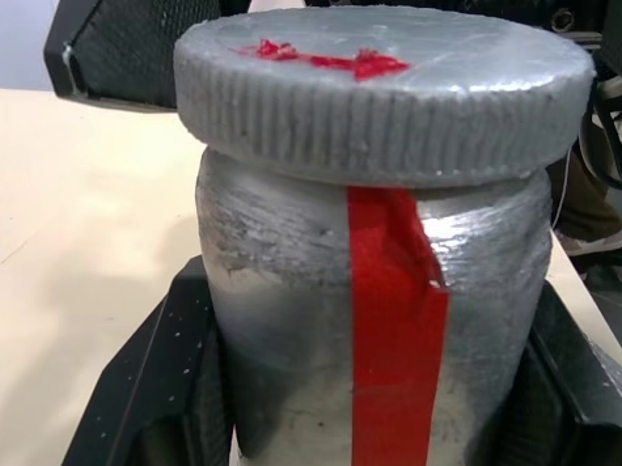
the depth at the jar @ 376,359?
A) 58 mm
B) 131 mm
C) 87 mm
D) 38 mm
Answer:
A) 58 mm
Work out whether the surface at 21,359 or the surface at 199,465 is the more distant one.
A) the surface at 21,359
B) the surface at 199,465
Answer:
A) the surface at 21,359
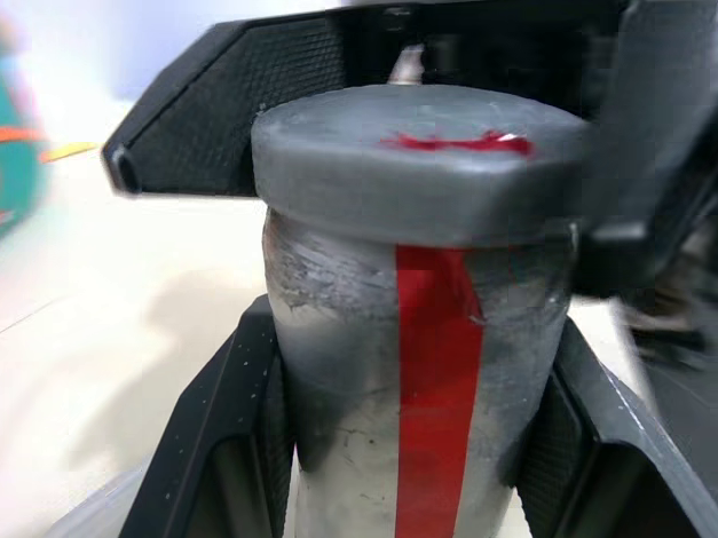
the depth at the surface at 292,277?
A) 23 mm
B) 15 mm
C) 60 mm
D) 37 mm
Answer:
C) 60 mm
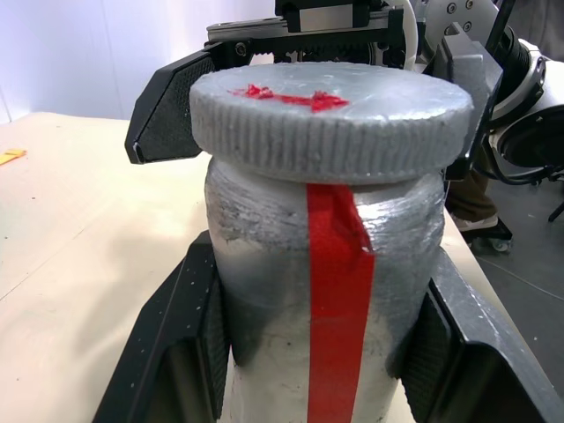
the depth at the jar @ 317,290?
A) 91 mm
B) 57 mm
C) 144 mm
Answer:
B) 57 mm
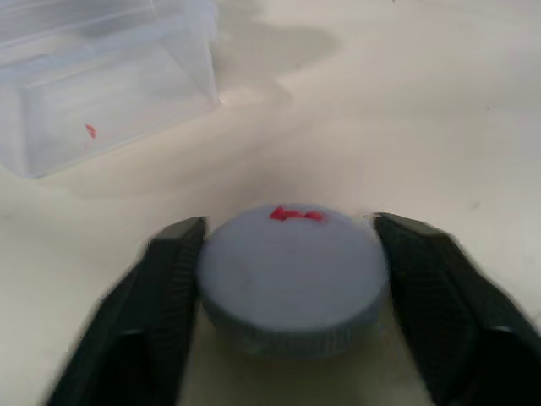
the depth at the surface at 307,213?
A) 136 mm
B) 95 mm
Answer:
B) 95 mm
